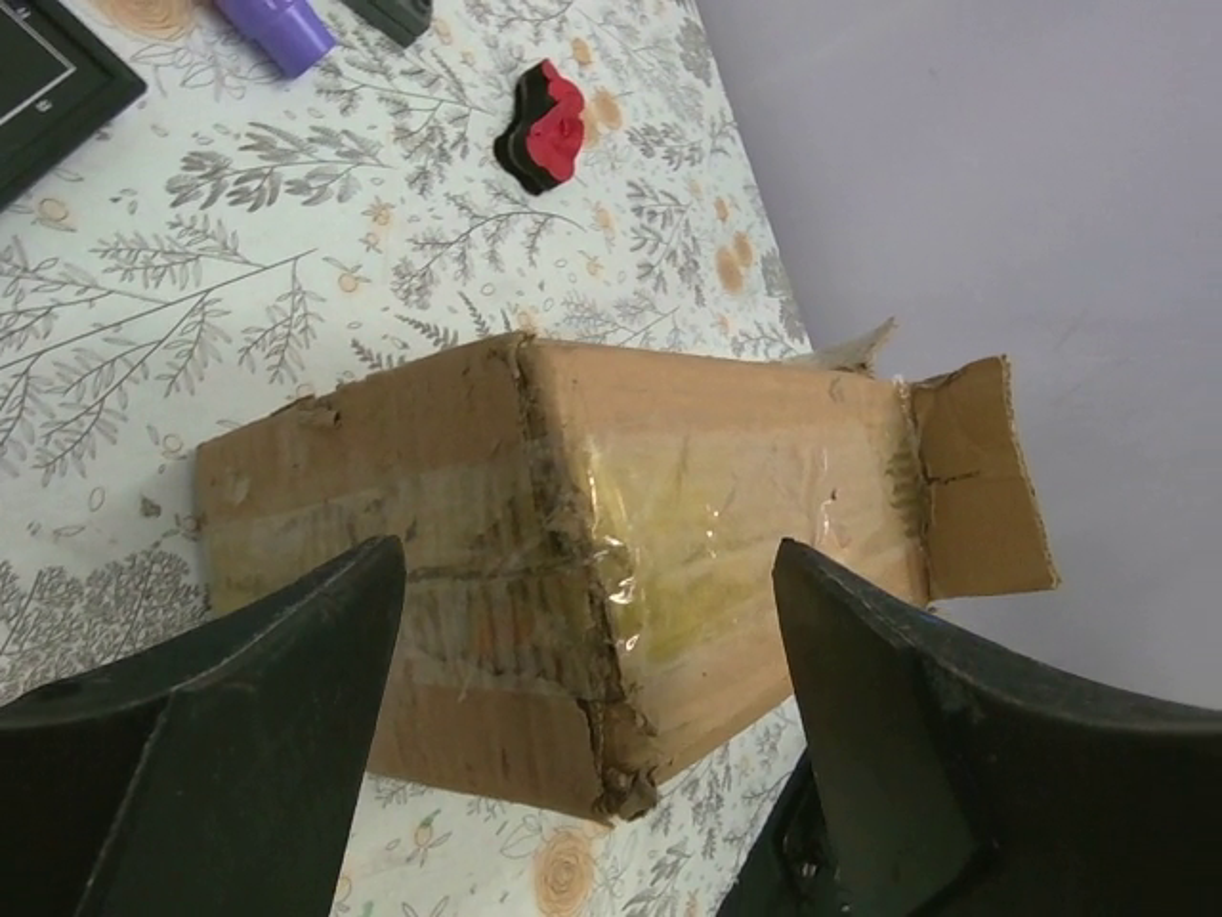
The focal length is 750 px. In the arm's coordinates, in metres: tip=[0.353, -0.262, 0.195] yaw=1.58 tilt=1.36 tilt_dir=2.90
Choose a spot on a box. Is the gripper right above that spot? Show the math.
Box: at (592, 505)
Where the gripper would land: (589, 555)
Error right in the picture ≈ -0.003 m
Error up in the picture ≈ 0.009 m
Picture right, in the arm's axes = (cos(yaw), sin(yaw)) = (cos(1.58), sin(1.58)) = (-0.009, 1.000)
Picture up, in the arm's axes = (-sin(yaw), cos(yaw)) = (-1.000, -0.009)
Move = error right * picture right + error up * picture up = -0.003 * (-0.009, 1.000) + 0.009 * (-1.000, -0.009) = (-0.009, -0.003) m
Target = tip + move = (0.353, -0.262) + (-0.009, -0.003) = (0.344, -0.265) m
Distance to move = sqrt((-0.009)^2 + (-0.003)^2) = 0.009 m
Lined up (within 0.02 m)? 0.009 < 0.02, so yes
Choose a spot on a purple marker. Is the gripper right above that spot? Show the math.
Purple marker: at (277, 29)
Where the gripper would land: (589, 555)
Error right in the picture ≈ -0.032 m
Error up in the picture ≈ 0.230 m
Picture right, in the arm's axes = (cos(yaw), sin(yaw)) = (cos(1.58), sin(1.58)) = (-0.009, 1.000)
Picture up, in the arm's axes = (-sin(yaw), cos(yaw)) = (-1.000, -0.009)
Move = error right * picture right + error up * picture up = -0.032 * (-0.009, 1.000) + 0.230 * (-1.000, -0.009) = (-0.230, -0.034) m
Target = tip + move = (0.353, -0.262) + (-0.230, -0.034) = (0.123, -0.296) m
Distance to move = sqrt((-0.230)^2 + (-0.034)^2) = 0.232 m
Lined up (within 0.02 m)? 0.232 >= 0.02, so no
